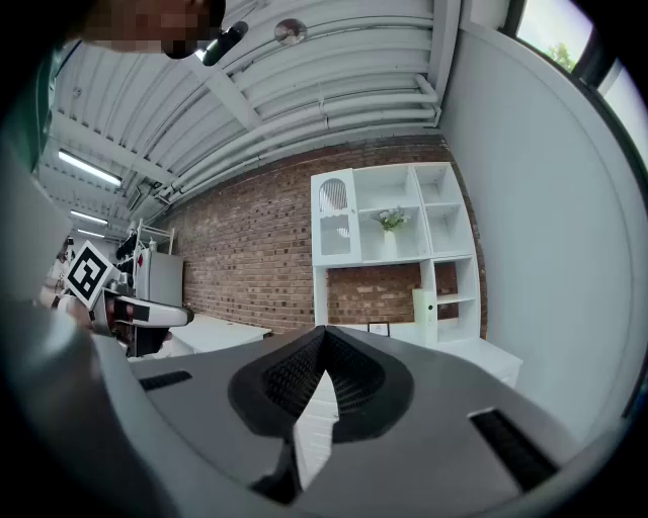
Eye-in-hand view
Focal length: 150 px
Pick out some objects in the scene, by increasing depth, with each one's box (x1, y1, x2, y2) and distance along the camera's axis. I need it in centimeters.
1. white vase with flowers: [374, 206, 410, 259]; 88.1 cm
2. white shelf cabinet: [425, 204, 473, 257]; 95.1 cm
3. white shelf cabinet: [311, 169, 361, 266]; 97.5 cm
4. white shelf cabinet: [413, 163, 463, 205]; 104.2 cm
5. white shelf cabinet: [358, 206, 430, 263]; 106.3 cm
6. white shelf cabinet: [353, 164, 420, 211]; 119.3 cm

